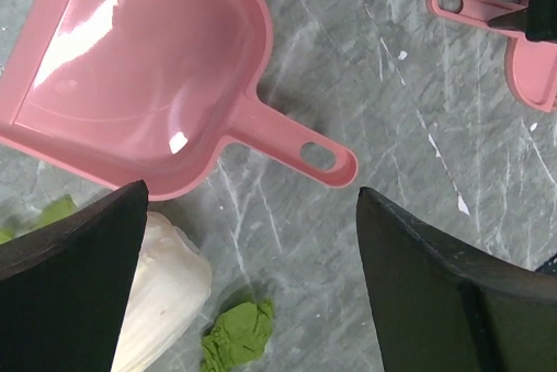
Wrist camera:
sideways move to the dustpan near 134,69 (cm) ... 7.5 to the left
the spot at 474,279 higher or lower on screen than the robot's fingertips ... lower
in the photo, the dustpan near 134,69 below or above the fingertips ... above
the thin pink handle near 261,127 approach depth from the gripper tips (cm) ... 8.6
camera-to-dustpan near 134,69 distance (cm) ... 25.3
